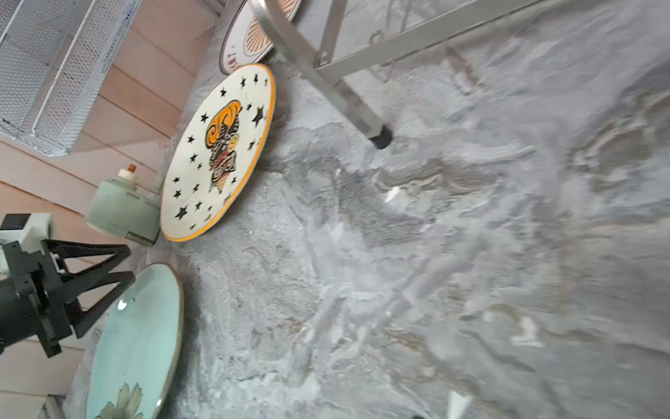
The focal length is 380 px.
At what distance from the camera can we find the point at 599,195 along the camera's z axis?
0.194m

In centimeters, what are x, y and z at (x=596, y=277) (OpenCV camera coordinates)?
(11.6, 2.9, 18.2)

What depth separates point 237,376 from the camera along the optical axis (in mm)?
301

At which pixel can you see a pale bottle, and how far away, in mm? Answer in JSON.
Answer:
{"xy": [122, 214], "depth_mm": 476}

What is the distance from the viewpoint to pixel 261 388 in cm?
28.1

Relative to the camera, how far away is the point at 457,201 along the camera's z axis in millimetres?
240

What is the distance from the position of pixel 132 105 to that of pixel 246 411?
0.569m

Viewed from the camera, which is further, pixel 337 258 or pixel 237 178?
pixel 237 178

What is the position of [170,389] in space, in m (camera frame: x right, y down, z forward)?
(-0.166, 0.169, 0.357)

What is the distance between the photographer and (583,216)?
0.639 feet

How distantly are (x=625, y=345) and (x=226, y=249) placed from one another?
32.3cm

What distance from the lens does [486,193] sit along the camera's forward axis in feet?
0.755

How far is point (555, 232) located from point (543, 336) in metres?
0.048

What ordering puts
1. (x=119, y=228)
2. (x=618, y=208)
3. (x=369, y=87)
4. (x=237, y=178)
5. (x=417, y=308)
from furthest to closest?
(x=119, y=228) → (x=237, y=178) → (x=369, y=87) → (x=417, y=308) → (x=618, y=208)

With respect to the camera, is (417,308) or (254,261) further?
(254,261)

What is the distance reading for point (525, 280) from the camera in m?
0.199

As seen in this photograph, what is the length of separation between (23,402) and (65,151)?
394mm

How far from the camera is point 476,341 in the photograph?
0.201 meters
